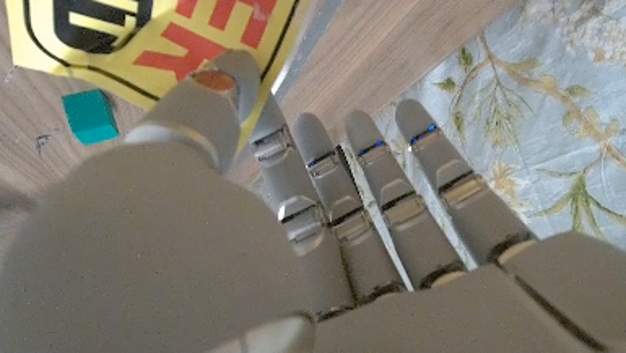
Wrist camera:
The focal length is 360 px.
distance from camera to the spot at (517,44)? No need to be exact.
Roughly 16 in
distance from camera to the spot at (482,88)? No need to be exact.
Roughly 19 in
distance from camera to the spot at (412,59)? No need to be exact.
Roughly 18 in
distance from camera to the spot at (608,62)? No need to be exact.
Roughly 13 in
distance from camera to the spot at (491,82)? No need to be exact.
Roughly 18 in
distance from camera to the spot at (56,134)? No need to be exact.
Roughly 13 in
